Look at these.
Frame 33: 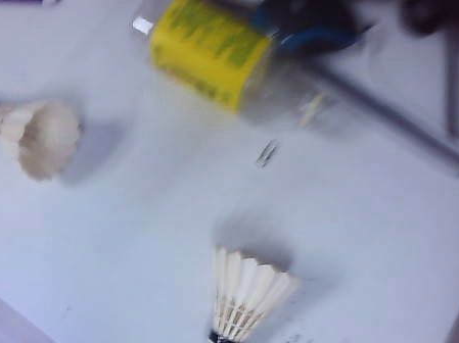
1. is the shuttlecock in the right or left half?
left
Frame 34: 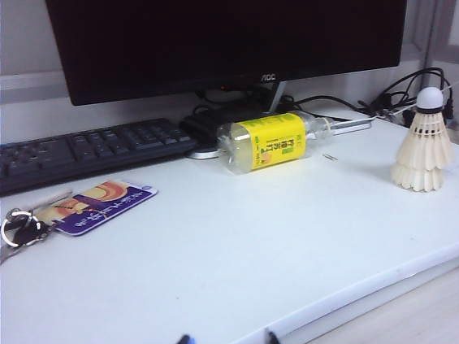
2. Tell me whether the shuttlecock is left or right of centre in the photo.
right
